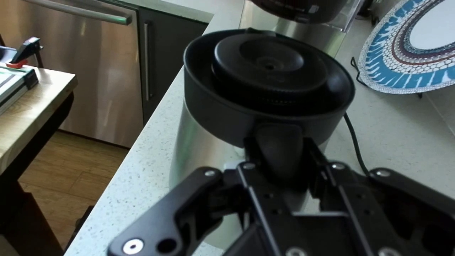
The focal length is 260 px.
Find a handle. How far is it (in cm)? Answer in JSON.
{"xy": [122, 20], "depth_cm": 86.6}
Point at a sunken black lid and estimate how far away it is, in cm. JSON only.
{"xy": [263, 79], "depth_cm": 15.9}
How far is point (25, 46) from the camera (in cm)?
60.8
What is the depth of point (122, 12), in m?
0.877
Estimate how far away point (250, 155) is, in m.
0.143
